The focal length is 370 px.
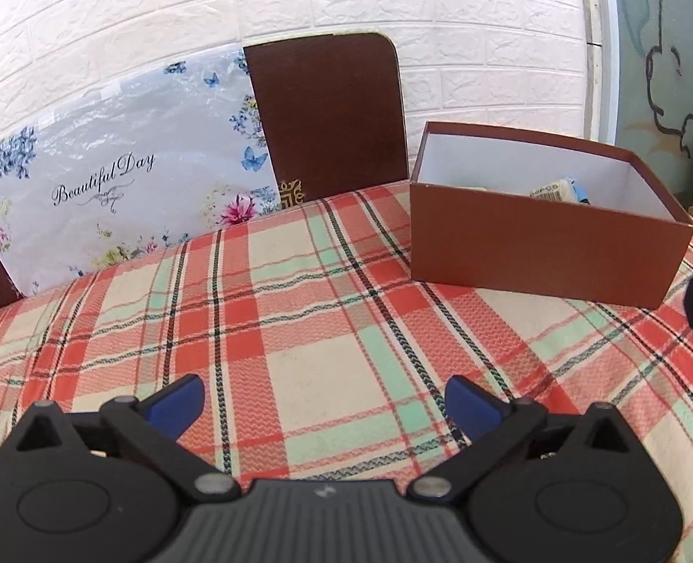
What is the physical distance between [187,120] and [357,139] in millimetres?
234

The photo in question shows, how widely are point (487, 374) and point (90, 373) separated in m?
0.35

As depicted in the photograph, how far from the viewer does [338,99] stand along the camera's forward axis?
0.46 m

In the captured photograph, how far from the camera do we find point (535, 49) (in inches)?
20.12

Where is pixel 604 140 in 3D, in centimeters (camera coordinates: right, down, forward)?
(57.9, -31.6, 63.0)

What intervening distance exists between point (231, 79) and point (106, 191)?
0.23m

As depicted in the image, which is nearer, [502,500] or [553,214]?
[502,500]

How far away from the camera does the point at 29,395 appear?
10.35 inches

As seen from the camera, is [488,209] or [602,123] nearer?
[488,209]

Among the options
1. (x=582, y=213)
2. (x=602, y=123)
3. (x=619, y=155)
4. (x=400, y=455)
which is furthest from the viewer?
(x=602, y=123)

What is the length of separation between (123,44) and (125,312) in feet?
1.14

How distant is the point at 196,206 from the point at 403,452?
1.357 feet

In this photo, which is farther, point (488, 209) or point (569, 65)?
point (569, 65)

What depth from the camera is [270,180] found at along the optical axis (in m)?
0.49

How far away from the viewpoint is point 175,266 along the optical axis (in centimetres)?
41.7

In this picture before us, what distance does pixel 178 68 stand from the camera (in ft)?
1.23

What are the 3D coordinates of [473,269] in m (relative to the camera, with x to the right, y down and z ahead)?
(0.116, -0.011, 0.322)

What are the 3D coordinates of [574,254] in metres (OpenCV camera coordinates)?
(0.196, -0.025, 0.274)

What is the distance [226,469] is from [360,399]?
106mm

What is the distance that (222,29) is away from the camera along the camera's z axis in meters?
0.38

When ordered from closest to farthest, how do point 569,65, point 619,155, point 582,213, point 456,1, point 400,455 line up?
point 400,455
point 582,213
point 619,155
point 456,1
point 569,65

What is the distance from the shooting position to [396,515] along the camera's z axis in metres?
0.05

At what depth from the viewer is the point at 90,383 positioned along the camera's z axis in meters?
0.28
